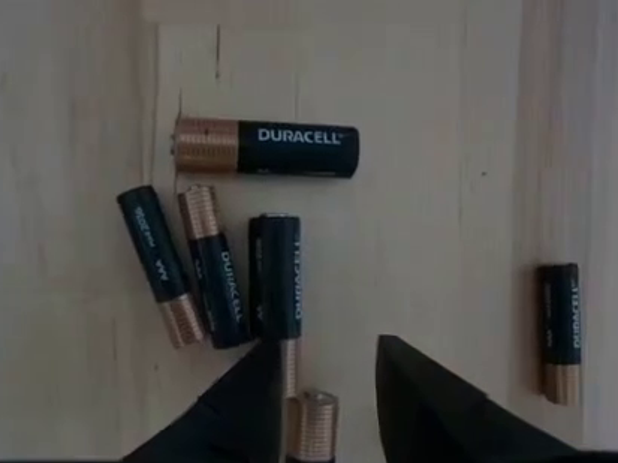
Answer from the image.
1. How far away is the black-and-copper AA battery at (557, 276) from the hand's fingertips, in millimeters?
85 mm.
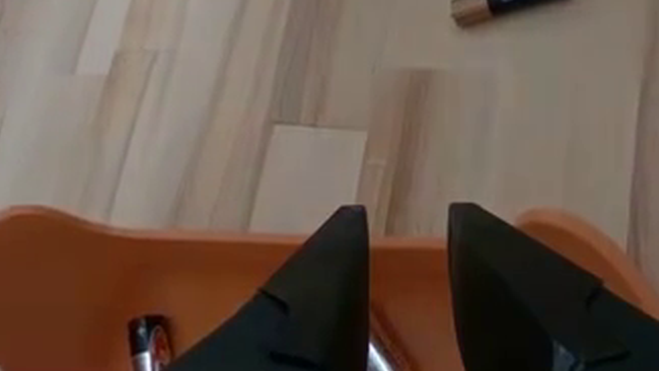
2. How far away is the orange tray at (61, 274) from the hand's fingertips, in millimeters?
154 mm.
